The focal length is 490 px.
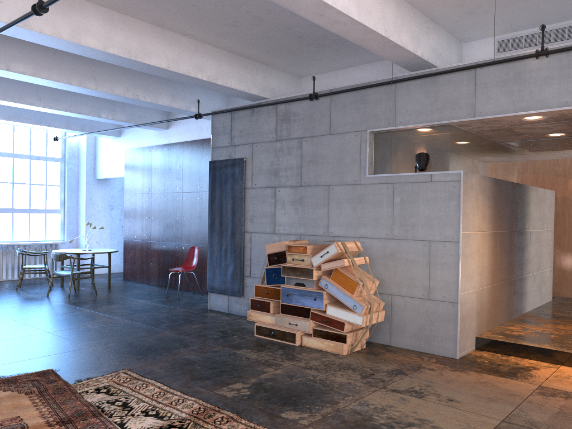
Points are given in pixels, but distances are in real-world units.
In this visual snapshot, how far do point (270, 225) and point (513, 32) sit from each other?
4.18 m

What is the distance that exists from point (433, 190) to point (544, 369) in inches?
89.9

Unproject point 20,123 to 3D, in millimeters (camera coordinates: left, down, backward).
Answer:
(6031, -2153, -10424)

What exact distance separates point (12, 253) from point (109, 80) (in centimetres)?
619

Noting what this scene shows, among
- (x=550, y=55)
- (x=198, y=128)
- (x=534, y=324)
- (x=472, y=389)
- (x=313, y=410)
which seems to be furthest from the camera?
(x=198, y=128)

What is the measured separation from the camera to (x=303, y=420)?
12.6ft

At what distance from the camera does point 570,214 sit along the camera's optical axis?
9338 mm

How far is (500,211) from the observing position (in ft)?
21.9

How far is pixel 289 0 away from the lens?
4316 millimetres

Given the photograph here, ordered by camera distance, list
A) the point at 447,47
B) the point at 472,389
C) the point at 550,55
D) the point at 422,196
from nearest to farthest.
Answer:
the point at 472,389 → the point at 550,55 → the point at 422,196 → the point at 447,47

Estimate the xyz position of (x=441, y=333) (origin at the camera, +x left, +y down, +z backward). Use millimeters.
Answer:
(-1561, 1263, -5762)

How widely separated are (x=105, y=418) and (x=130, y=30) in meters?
4.47

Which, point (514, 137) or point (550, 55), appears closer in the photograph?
point (550, 55)

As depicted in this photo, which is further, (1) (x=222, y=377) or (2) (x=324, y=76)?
(2) (x=324, y=76)

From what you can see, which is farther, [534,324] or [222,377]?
[534,324]

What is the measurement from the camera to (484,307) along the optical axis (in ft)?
20.6

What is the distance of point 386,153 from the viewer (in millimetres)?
6337

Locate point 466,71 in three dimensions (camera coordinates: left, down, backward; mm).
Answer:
(-1790, -1736, -5572)

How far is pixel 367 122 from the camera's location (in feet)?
21.0

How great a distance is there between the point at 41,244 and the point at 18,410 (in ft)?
31.3

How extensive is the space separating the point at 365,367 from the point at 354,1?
3.67 metres

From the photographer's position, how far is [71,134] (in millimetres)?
12805

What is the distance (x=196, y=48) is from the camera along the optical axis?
675 cm
